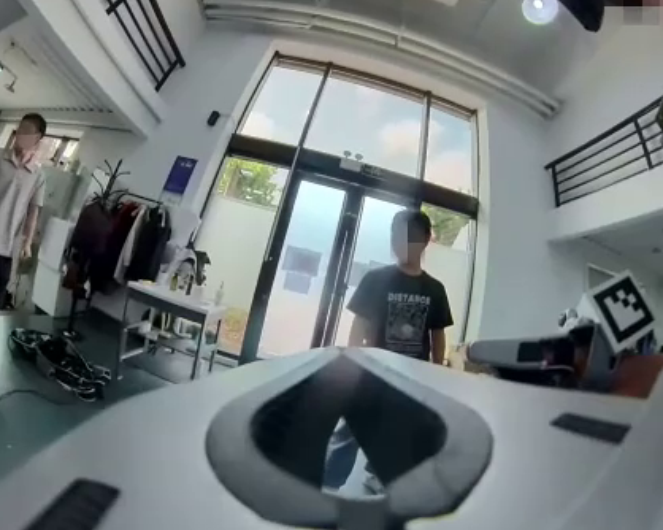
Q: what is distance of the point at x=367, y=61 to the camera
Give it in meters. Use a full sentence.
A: The image puts the point at x=367, y=61 at a depth of 2.77 metres.
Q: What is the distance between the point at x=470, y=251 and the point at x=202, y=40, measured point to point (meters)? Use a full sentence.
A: Going straight from the point at x=470, y=251 to the point at x=202, y=40 covers 5.10 metres.
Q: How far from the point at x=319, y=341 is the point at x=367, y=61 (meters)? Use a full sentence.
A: From the point at x=367, y=61 to the point at x=319, y=341 it is 3.94 metres.
